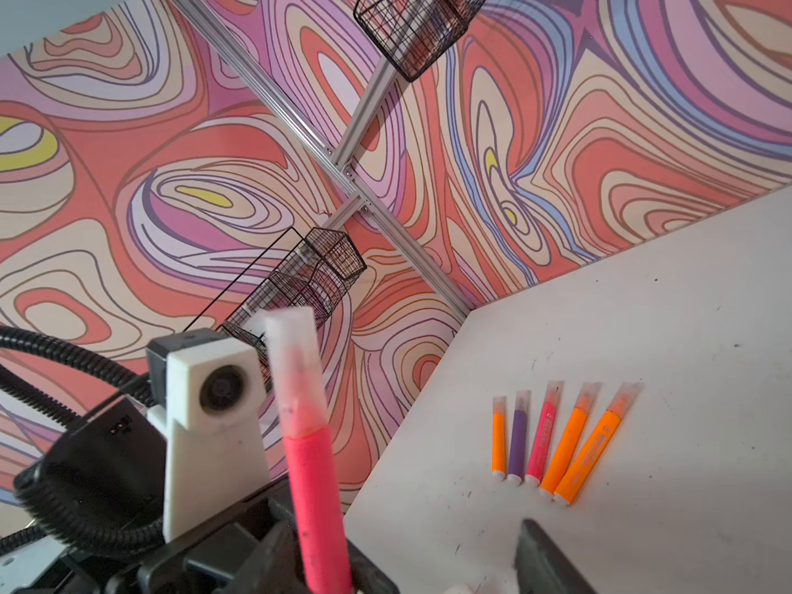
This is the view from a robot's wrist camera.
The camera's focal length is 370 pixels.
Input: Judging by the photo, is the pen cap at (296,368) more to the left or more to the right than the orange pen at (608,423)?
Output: left
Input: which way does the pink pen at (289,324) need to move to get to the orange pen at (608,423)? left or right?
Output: right
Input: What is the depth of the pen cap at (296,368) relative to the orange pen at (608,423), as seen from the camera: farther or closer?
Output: closer
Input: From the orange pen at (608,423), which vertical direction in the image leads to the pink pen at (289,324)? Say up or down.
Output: up
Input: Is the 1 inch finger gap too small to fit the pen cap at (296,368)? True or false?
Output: false
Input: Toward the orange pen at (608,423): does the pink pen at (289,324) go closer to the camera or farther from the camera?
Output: farther
